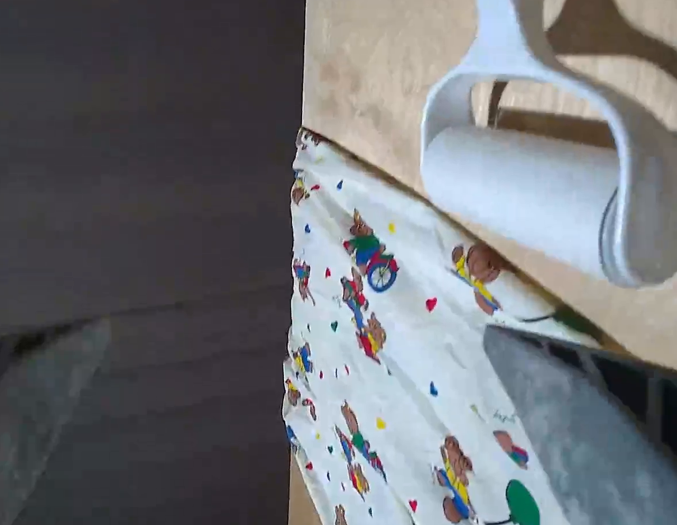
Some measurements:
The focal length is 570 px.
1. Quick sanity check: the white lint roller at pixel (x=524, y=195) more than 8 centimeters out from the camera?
Yep.
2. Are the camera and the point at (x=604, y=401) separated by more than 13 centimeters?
Nope.
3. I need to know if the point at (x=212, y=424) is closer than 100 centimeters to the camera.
Nope.
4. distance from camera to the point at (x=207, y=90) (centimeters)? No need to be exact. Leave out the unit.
106
